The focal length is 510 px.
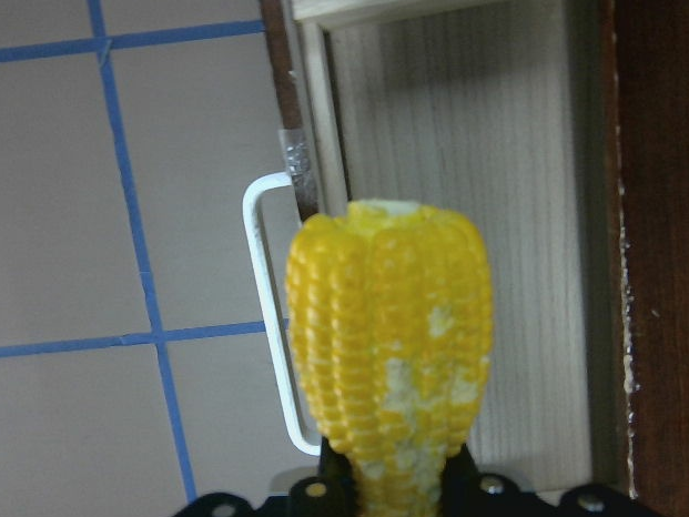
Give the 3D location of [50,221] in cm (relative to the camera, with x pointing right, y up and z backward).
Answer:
(-24.5, 3.1, -43.0)

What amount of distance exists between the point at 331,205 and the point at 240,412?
1.001 feet

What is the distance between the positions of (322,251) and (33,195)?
40.4 cm

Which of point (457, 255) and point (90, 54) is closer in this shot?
point (457, 255)

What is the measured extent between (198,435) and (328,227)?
1.370 ft

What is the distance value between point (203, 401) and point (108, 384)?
0.087 metres

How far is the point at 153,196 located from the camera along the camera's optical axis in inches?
16.68

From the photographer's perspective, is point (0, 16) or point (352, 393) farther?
point (0, 16)

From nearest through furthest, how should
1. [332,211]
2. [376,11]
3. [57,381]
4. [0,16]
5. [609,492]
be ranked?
[609,492] < [376,11] < [332,211] < [0,16] < [57,381]

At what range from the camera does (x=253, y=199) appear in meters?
0.420

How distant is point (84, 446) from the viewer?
482mm

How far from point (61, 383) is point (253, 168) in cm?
26.5

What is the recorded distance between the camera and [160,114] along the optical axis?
40.8cm

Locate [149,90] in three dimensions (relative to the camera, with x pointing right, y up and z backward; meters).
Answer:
(-0.153, 0.132, -0.403)

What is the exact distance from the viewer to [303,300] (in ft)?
0.382

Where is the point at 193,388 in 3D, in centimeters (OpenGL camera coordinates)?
(-13.6, -11.8, -46.5)

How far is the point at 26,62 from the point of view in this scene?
400mm

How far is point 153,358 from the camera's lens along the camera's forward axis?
1.504 feet

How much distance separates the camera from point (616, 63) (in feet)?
0.609

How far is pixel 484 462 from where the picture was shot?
0.263 meters

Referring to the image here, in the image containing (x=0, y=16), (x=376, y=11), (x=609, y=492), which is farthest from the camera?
(x=0, y=16)

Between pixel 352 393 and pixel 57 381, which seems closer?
pixel 352 393

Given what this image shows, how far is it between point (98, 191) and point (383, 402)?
1.256 feet
